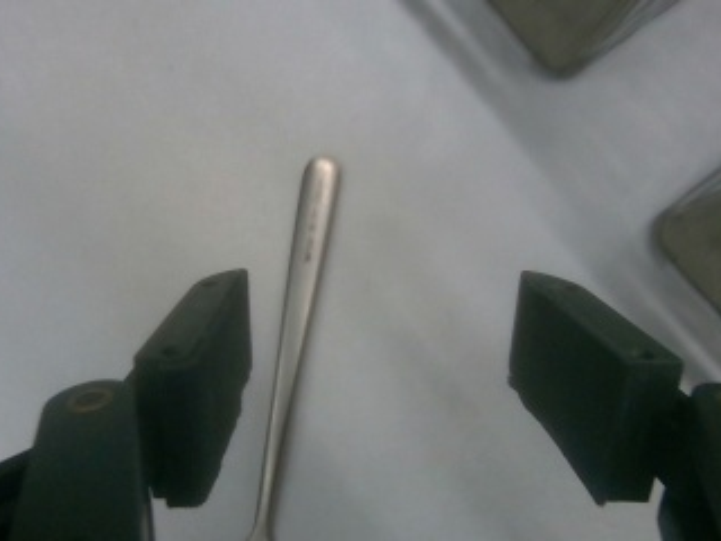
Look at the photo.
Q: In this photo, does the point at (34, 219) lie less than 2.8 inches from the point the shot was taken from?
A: No
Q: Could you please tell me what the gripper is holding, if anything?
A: The gripper isn't holding anything.
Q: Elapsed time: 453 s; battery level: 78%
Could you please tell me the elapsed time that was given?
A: The elapsed time given is 453 s.
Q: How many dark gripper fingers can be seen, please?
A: Two gripper fingers.
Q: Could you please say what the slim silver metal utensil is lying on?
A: A pale grey surface.
